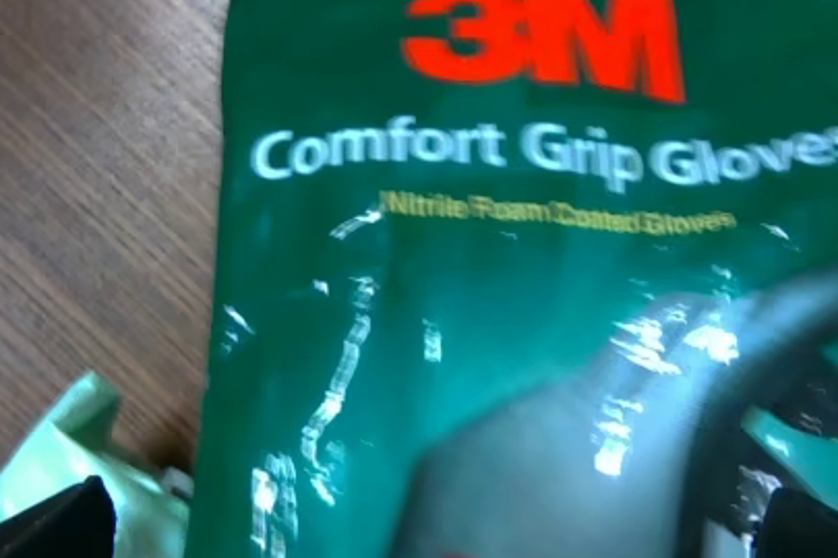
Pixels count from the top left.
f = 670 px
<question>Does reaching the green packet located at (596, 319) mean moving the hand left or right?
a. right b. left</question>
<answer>a</answer>
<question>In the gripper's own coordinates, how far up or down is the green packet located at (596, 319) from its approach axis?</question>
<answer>Up by 1.5 centimeters</answer>
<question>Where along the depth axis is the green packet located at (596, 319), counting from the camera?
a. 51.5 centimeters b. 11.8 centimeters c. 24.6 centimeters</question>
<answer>b</answer>
